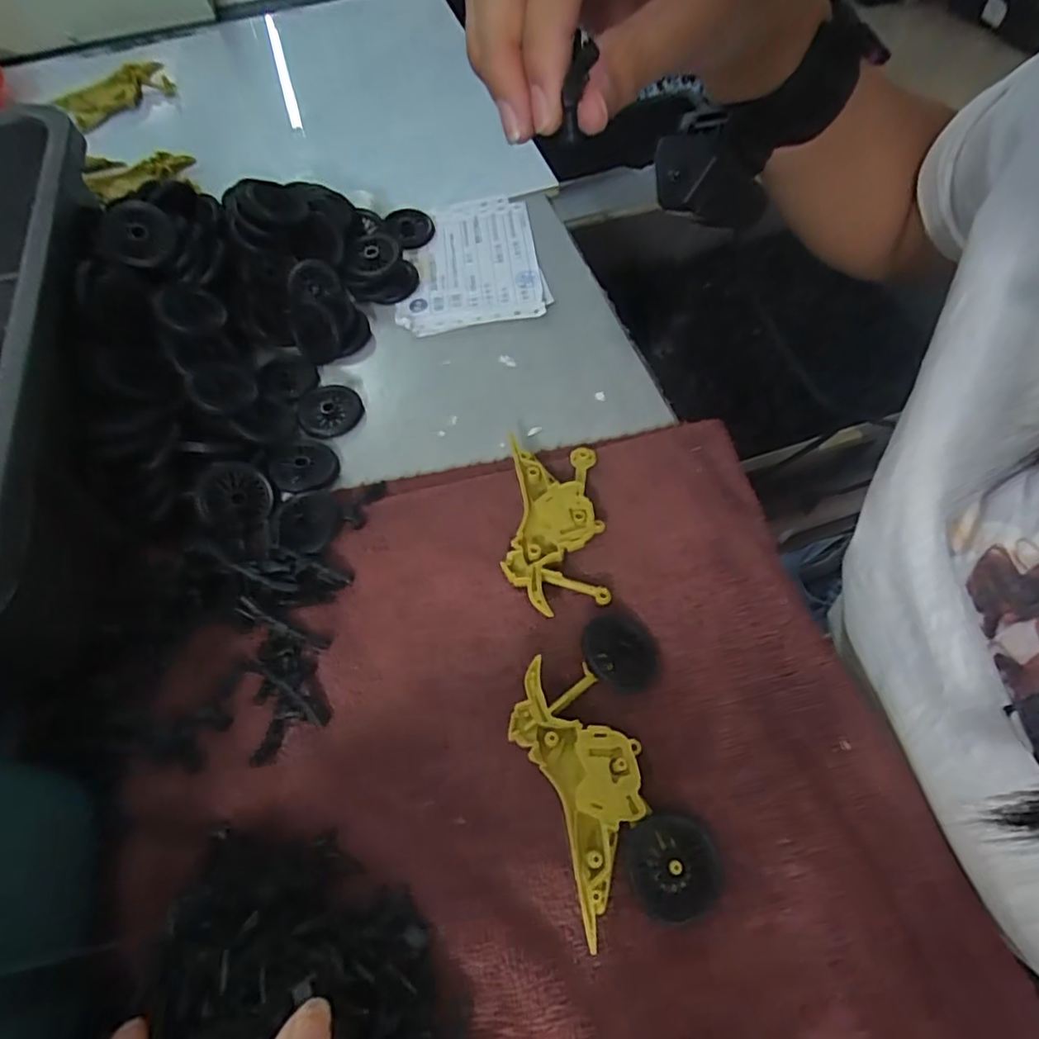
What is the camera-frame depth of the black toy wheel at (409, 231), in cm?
45.2
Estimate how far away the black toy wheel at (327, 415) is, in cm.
37.1
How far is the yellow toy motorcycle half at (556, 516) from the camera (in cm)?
31.6
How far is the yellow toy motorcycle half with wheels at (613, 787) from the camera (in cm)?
25.6
